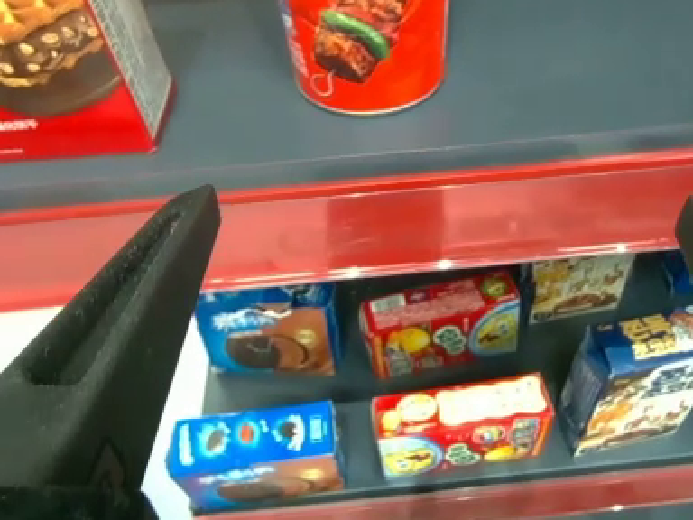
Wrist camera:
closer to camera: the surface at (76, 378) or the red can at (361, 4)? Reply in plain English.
Looking at the surface at (76, 378) and the red can at (361, 4), the camera sits closer to the surface at (76, 378).
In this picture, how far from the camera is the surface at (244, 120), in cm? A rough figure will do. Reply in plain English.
Measured from the camera, the surface at (244, 120) is 24 centimetres away.
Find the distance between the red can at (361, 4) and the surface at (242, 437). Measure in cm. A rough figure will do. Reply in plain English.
Measured point to point, the red can at (361, 4) and the surface at (242, 437) are 37 centimetres apart.
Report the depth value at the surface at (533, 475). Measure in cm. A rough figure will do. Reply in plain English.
The distance from the camera to the surface at (533, 475) is 51 centimetres.
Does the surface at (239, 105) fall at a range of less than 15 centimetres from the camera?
no
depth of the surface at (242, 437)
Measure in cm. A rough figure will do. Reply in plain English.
The z-distance from the camera to the surface at (242, 437) is 48 centimetres.
